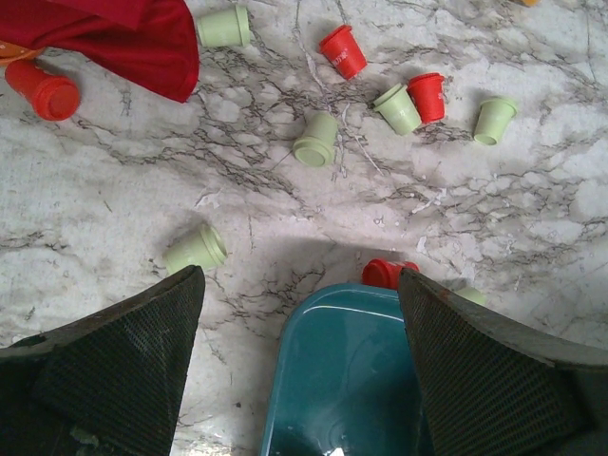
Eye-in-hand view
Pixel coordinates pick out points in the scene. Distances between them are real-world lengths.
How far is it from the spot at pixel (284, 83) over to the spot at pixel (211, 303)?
~21 cm
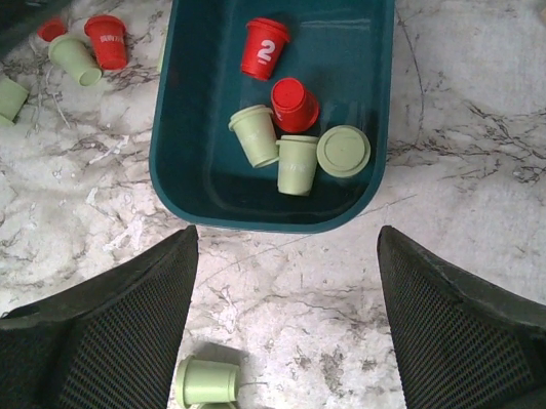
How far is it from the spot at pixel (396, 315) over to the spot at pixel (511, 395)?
~6 cm
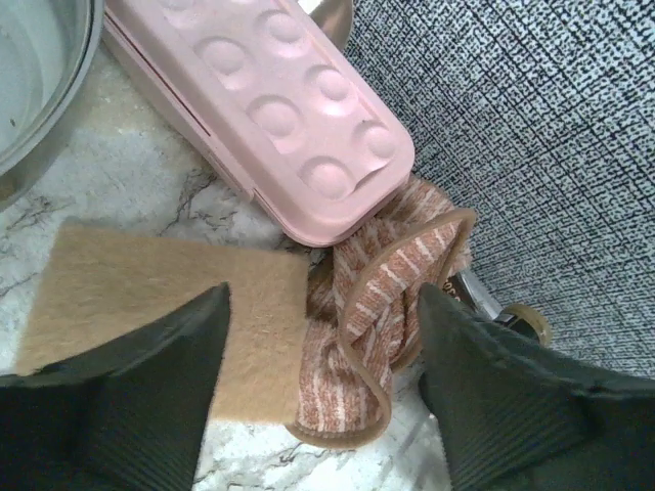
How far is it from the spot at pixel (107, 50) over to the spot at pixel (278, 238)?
~17 cm
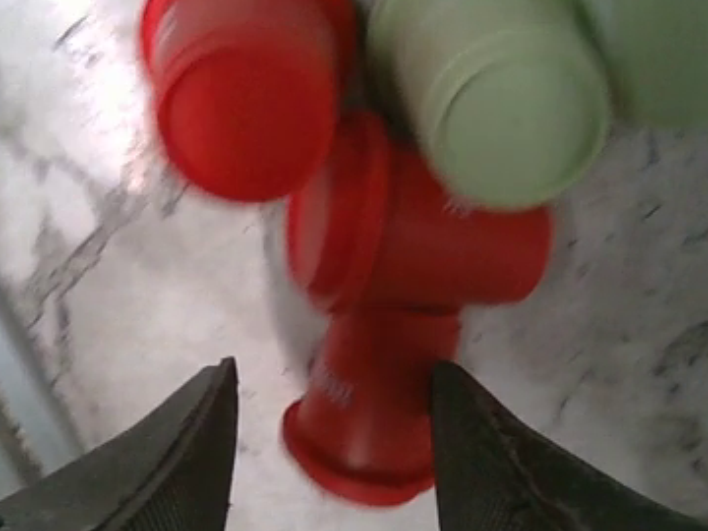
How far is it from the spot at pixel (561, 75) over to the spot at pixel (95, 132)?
~9 cm
